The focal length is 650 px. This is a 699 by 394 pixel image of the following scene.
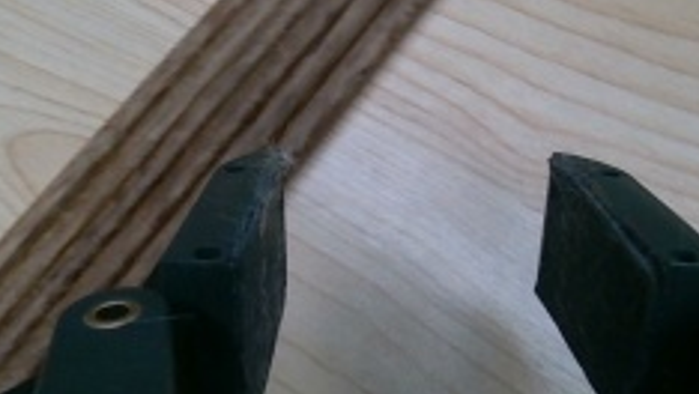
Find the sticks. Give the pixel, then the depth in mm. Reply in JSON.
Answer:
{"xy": [225, 105], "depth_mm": 143}

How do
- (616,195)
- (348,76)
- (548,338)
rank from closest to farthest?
(616,195), (548,338), (348,76)

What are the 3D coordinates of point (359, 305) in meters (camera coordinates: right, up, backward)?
(0.002, -0.021, -0.125)

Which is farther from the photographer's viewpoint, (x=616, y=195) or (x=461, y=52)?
(x=461, y=52)

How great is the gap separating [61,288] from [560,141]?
106 millimetres

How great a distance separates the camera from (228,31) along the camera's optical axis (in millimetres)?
152

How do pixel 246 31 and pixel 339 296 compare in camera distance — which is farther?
pixel 246 31

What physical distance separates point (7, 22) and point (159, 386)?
13.9 centimetres

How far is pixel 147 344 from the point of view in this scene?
0.204 ft

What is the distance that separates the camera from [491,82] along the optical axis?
0.486 feet

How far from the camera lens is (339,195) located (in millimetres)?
136

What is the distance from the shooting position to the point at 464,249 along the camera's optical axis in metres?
0.130

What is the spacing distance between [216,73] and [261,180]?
66mm

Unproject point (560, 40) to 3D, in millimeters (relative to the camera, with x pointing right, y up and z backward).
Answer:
(50, 38, -153)

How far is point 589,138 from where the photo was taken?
0.140 m

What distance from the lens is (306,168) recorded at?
13.9 centimetres

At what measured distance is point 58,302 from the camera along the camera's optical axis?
12.4cm

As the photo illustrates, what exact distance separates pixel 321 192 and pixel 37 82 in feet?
0.241
